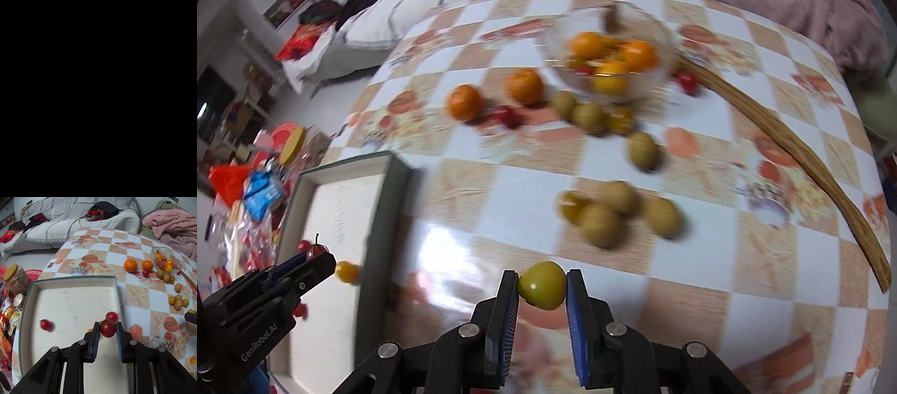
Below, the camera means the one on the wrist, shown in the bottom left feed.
* **farther one between the red cherry tomato at (108, 330) and the white tray at (71, 279):** white tray
* **range to the point at (63, 337) (millimetres):** 162
* **the point at (108, 316) observed depth (millimetres):** 170
* **the point at (176, 274) vs the point at (36, 253) closest:** point at (176, 274)
* **far object the point at (49, 239) vs the point at (181, 337):** point at (49, 239)
* **the point at (98, 268) depth from viewpoint (millimetres):** 259
* **true distance the white tray at (71, 279) to the red cherry tomato at (108, 330) (millimetres):** 146
